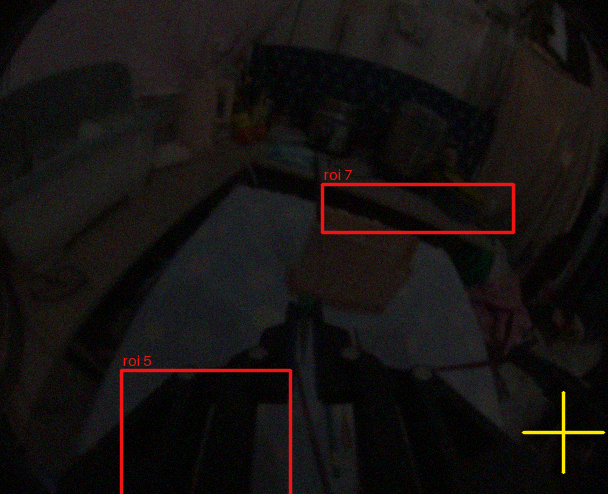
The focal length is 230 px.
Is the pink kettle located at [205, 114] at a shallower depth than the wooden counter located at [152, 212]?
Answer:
Nope.
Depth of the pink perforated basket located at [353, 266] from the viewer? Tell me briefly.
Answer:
The depth is 13.3 in.
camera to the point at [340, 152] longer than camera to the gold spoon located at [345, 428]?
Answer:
Yep.
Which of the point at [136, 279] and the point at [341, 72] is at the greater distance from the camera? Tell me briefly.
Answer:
Farther: the point at [341, 72]
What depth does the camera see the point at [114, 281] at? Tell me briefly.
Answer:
I'd estimate 10.6 in.
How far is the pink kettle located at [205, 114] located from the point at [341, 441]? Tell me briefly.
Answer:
About 34.2 in.
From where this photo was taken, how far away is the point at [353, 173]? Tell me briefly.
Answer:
I'd say 35.7 in.
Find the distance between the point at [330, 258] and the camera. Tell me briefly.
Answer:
The camera is 13.2 in from the point at [330, 258].
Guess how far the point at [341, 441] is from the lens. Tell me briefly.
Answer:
Looks like 8.8 in.
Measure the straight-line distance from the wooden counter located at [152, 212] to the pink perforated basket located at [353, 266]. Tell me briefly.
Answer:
Just about 15.6 in.
